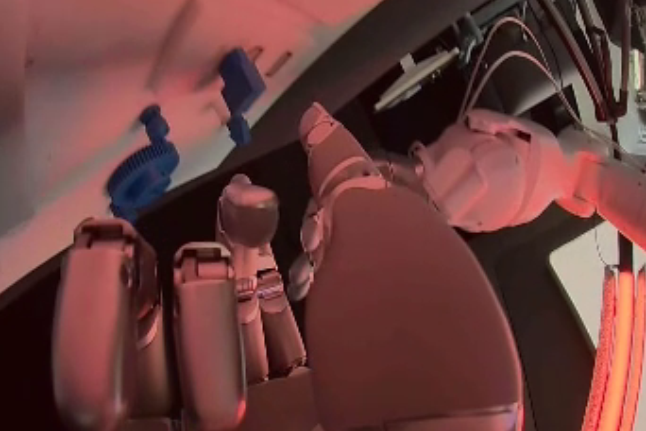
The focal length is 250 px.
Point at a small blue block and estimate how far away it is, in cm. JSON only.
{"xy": [242, 84], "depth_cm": 12.5}
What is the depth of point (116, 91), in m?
0.095
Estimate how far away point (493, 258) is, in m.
2.175
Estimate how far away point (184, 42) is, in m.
0.098
